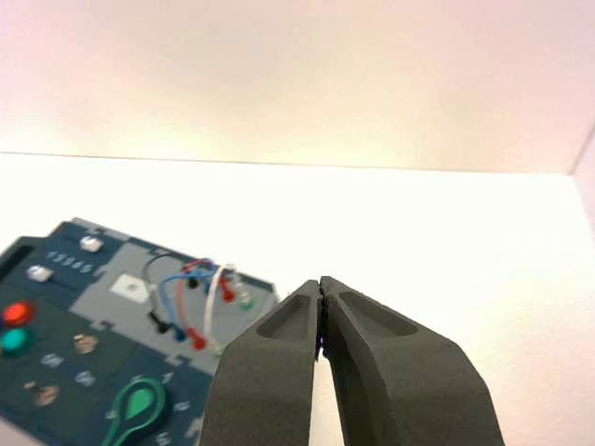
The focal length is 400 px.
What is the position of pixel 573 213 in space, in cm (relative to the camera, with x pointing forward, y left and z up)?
(54.8, -38.5, 1.4)

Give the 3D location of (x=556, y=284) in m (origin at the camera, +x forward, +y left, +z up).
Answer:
(0.481, -0.317, -0.076)

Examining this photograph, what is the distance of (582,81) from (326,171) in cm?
36.1

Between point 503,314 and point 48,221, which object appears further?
point 48,221

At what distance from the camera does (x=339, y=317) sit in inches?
4.26

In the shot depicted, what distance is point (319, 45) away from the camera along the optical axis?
50.9 cm

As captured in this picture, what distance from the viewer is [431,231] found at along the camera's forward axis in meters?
0.554

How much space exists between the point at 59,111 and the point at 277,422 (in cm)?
76.7

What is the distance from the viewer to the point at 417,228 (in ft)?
1.838

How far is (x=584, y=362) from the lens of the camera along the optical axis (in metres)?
0.419

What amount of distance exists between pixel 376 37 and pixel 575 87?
25.7cm

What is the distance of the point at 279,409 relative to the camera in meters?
0.070

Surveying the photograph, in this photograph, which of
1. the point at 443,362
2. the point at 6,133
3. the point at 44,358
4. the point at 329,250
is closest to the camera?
the point at 443,362

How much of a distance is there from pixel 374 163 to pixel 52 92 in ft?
1.784

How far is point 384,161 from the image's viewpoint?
0.636 m

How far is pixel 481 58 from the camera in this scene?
0.484 metres

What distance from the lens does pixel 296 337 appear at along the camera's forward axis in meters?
0.089

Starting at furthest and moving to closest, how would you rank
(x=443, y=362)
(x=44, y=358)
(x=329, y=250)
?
(x=329, y=250) > (x=44, y=358) > (x=443, y=362)

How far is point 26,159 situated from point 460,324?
0.822 m

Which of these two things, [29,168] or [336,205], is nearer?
[336,205]

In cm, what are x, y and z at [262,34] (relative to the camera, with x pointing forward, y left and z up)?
(51.3, 4.5, 24.6)

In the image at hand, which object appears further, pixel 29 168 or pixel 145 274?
pixel 29 168

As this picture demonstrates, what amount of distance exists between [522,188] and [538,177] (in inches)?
1.44
